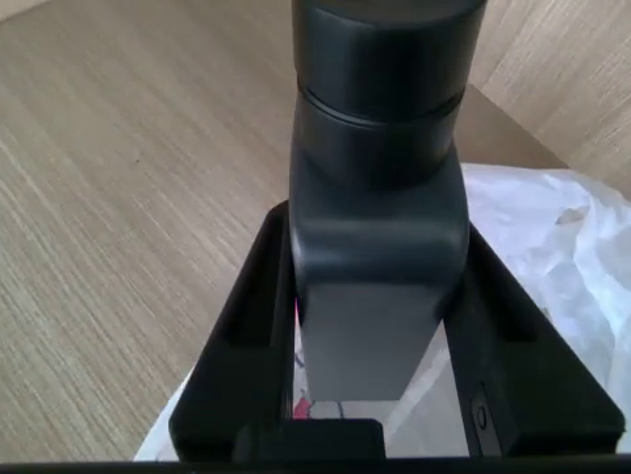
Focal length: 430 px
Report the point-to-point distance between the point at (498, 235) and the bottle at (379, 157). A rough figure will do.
I'd say 22 cm.
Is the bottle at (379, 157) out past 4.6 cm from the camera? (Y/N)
Y.
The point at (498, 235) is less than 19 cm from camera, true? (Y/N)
N.
